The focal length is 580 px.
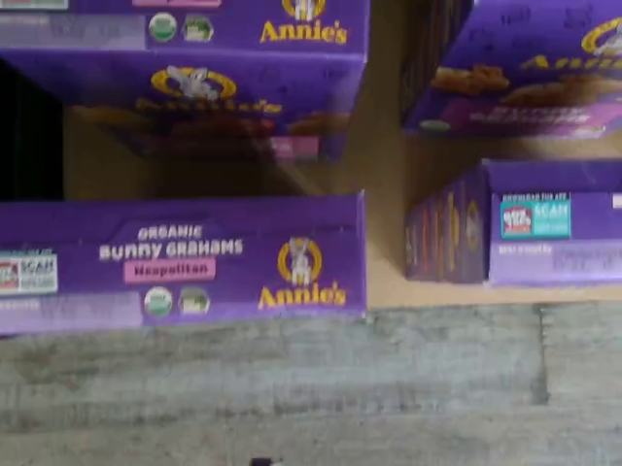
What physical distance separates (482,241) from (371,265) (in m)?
0.200

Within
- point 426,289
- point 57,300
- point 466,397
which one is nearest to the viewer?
point 57,300

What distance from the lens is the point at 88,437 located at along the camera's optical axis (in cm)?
47.1

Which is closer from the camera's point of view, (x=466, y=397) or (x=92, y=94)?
(x=92, y=94)

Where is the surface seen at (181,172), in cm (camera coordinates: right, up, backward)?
(-9.7, 5.0, -41.2)

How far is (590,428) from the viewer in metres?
0.467

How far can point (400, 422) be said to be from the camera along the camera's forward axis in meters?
0.469

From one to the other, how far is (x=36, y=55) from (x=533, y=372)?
0.412 metres

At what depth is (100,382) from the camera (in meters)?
0.475

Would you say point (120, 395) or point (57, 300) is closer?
point (57, 300)

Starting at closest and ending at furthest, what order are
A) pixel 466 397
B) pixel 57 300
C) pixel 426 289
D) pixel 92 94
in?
1. pixel 57 300
2. pixel 92 94
3. pixel 426 289
4. pixel 466 397

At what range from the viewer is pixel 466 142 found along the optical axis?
0.417m

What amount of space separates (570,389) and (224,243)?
371mm

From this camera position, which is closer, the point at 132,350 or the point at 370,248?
the point at 370,248

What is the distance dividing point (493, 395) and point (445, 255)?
238mm

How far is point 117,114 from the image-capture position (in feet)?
0.958

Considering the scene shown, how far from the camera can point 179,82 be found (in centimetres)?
24.5

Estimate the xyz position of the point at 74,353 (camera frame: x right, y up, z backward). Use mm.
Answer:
(-198, -89, -477)

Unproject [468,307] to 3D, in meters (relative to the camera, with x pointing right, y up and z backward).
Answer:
(0.122, -0.052, -0.477)

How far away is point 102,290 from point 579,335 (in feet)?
1.297

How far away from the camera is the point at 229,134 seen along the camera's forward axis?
32.9 centimetres

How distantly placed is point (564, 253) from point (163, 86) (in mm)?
174

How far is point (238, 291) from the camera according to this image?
20.5 cm
